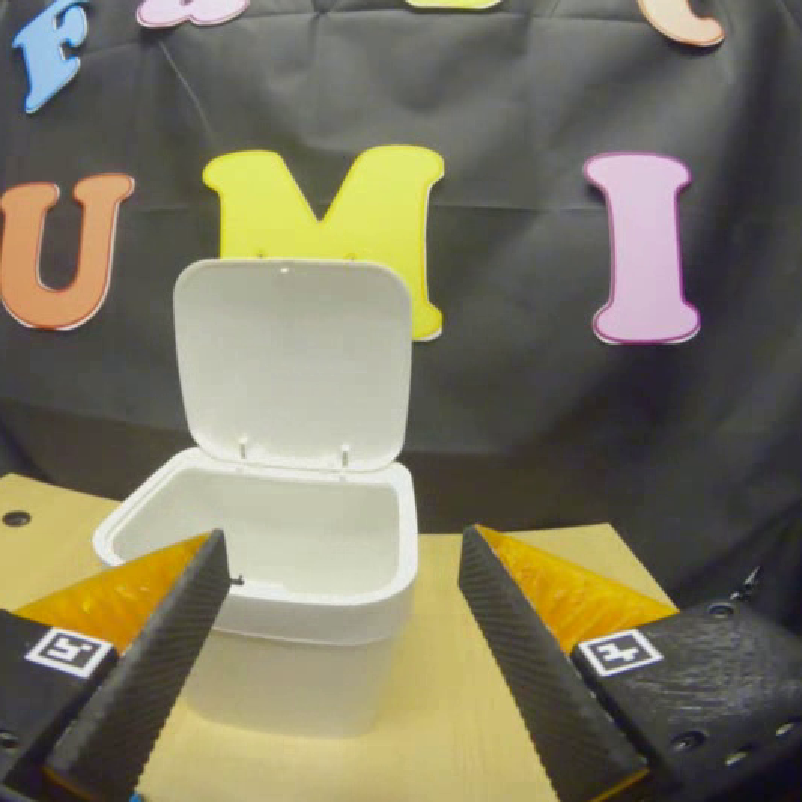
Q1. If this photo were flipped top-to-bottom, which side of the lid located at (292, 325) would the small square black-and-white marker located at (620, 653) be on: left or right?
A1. right

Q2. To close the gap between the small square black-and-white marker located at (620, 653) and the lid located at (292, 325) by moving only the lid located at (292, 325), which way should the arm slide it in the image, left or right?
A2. right

